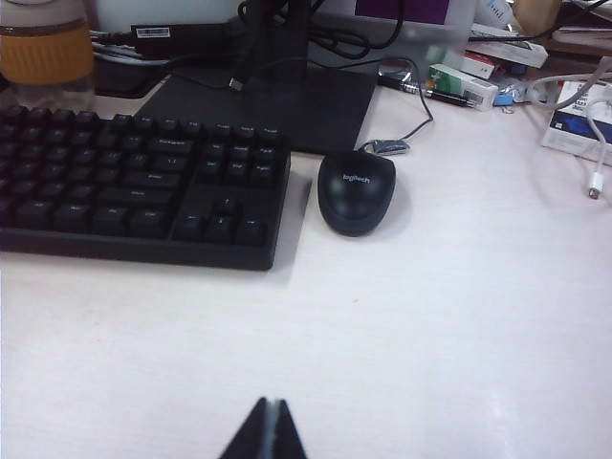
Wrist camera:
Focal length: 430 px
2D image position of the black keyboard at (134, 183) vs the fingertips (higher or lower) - higher
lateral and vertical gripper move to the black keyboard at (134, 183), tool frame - 112 mm left, 33 mm down
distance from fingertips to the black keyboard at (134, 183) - 234 mm
